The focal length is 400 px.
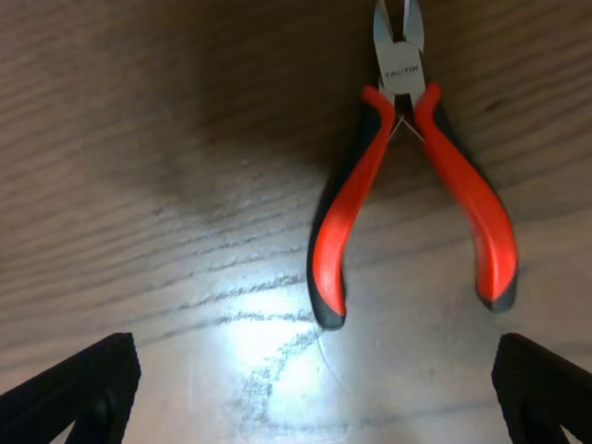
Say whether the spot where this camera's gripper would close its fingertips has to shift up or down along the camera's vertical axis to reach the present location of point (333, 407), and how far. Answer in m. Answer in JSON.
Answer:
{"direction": "down", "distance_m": 0.040}

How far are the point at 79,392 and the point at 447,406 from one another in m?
0.14

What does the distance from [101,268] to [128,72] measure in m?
0.07

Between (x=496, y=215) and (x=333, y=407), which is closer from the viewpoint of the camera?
(x=496, y=215)

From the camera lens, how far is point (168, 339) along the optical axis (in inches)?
6.11

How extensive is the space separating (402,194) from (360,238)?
0.070ft

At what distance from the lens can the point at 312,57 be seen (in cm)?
12.8

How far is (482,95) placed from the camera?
0.13 metres

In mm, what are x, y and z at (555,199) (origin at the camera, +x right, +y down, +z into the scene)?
(91, -8, 135)

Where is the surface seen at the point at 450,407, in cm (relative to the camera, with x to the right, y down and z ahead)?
(6.3, 7.5, 15.8)

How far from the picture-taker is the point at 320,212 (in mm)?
140

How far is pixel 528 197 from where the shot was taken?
136 millimetres

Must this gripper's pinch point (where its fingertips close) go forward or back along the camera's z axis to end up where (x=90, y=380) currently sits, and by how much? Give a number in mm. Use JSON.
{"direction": "back", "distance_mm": 17}

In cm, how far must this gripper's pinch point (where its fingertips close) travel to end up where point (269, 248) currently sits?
5.7

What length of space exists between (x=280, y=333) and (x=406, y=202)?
6.8 centimetres

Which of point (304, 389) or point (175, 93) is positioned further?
point (304, 389)

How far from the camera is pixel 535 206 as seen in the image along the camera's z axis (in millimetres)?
136

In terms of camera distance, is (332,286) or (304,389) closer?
(332,286)

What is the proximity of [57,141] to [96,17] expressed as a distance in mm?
42

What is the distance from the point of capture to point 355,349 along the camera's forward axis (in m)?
0.15

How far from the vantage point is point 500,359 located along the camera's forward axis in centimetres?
9.0

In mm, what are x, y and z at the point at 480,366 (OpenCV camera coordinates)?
(72, 57, 153)

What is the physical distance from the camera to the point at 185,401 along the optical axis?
162mm

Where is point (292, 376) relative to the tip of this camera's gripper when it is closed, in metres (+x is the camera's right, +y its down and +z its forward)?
(-0.005, 0.026, 0.063)

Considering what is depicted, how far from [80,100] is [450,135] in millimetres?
121
